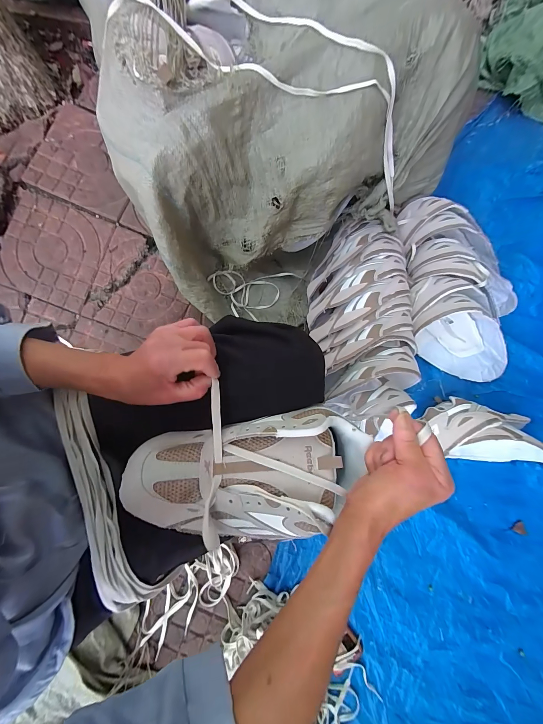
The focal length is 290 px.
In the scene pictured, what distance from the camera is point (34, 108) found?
0.776m

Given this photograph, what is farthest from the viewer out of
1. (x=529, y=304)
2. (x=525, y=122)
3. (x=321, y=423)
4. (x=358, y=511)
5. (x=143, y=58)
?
(x=525, y=122)

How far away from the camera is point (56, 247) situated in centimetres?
74.4

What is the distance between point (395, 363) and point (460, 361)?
0.838ft

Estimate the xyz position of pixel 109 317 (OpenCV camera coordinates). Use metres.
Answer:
(-0.420, -0.116, 0.742)

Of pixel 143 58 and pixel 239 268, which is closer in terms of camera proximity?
pixel 143 58

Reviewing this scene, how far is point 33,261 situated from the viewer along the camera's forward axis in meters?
0.735

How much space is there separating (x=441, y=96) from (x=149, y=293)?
711mm

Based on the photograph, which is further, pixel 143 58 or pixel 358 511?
pixel 143 58

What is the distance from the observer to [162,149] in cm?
45.6

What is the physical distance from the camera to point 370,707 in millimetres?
562

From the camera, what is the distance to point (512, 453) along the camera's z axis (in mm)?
646

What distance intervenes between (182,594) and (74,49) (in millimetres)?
1501

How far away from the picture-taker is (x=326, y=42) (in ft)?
1.430

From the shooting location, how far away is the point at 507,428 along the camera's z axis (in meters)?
0.549

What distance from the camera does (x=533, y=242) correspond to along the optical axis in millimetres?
766

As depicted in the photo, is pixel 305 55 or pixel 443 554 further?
pixel 443 554

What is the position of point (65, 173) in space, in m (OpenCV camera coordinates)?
(-0.535, -0.490, 0.743)

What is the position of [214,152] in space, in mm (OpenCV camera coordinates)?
(-95, -350, 479)

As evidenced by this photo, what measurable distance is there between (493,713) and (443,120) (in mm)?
1117

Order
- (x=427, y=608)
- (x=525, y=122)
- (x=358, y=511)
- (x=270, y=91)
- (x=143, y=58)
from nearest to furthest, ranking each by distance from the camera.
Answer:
(x=358, y=511) < (x=143, y=58) < (x=270, y=91) < (x=427, y=608) < (x=525, y=122)

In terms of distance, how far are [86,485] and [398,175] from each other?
0.694 metres

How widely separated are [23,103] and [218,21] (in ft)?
2.100
